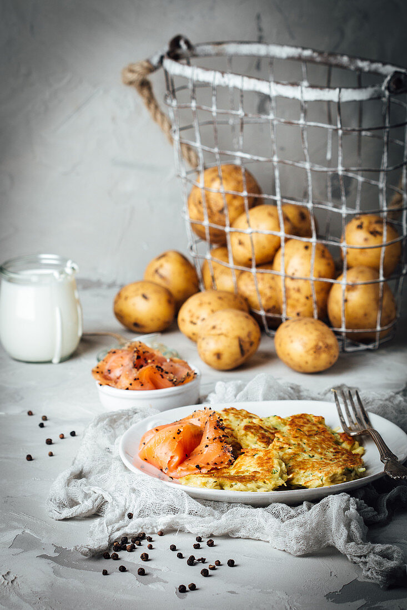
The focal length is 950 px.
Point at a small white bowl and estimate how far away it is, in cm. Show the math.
Location: (152, 396)
Opposite edges: (101, 400), (199, 392)
Apparent size = sqrt((199 - 101)**2 + (400 - 392)**2) = 98 px
Real size ~ 8.2 cm
Depth = focal length * real size / apparent size = 950 * 8.2 / 98 = 79.5 cm
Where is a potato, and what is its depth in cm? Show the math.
Location: (304, 270)
Opposite edges: (302, 242), (307, 317)
Apparent size = sqrt((307 - 302)**2 + (317 - 242)**2) = 75 px
Real size ~ 7.7 cm
Depth = focal length * real size / apparent size = 950 * 7.7 / 75 = 97.5 cm
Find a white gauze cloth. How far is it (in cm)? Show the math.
Location: (220, 518)
Opposite edges: (56, 479), (404, 506)
Apparent size = sqrt((404 - 56)**2 + (506 - 479)**2) = 349 px
Real size ~ 24.6 cm
Depth = focal length * real size / apparent size = 950 * 24.6 / 349 = 67.0 cm
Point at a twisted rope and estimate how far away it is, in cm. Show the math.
Location: (152, 104)
Opposite edges: (130, 64), (194, 166)
Apparent size = sqrt((194 - 130)**2 + (166 - 64)**2) = 120 px
Real size ~ 13.6 cm
Depth = focal length * real size / apparent size = 950 * 13.6 / 120 = 107.7 cm
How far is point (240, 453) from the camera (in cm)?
70.1
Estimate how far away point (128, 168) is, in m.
1.185
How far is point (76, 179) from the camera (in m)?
1.181
